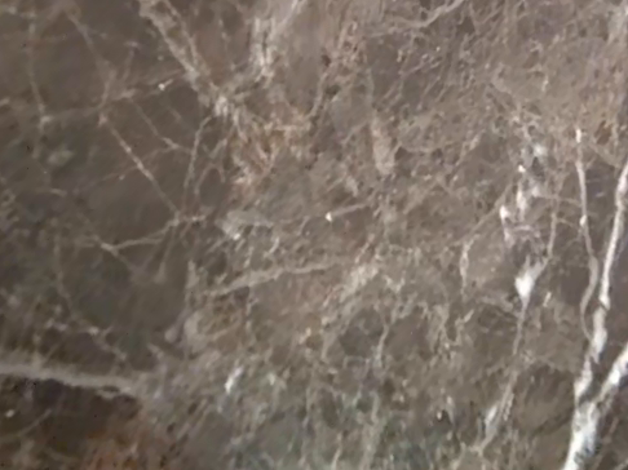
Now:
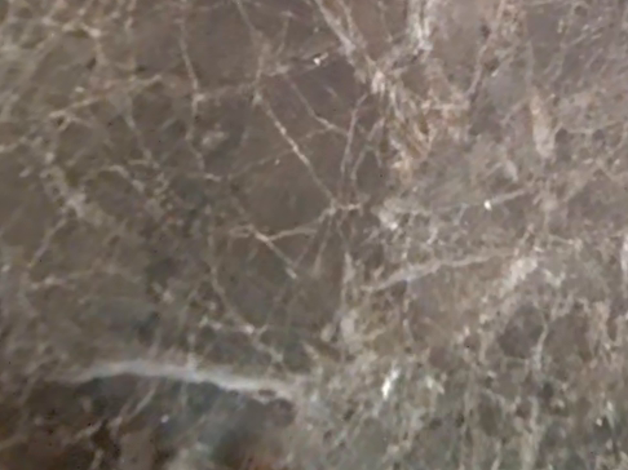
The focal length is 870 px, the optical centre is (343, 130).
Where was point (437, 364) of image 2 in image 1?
[279, 363]
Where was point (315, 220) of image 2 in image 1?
[159, 230]
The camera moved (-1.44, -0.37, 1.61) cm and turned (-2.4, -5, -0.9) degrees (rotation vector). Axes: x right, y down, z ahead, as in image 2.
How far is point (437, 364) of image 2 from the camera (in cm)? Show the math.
Same point in image 1: (279, 363)
Lens distortion: small, but non-square pixels can throw off triangulation
Depth ≈ 15.0 cm
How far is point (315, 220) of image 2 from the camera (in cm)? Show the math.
Same point in image 1: (159, 230)
Lens distortion: small, but non-square pixels can throw off triangulation
Depth ≈ 13.8 cm
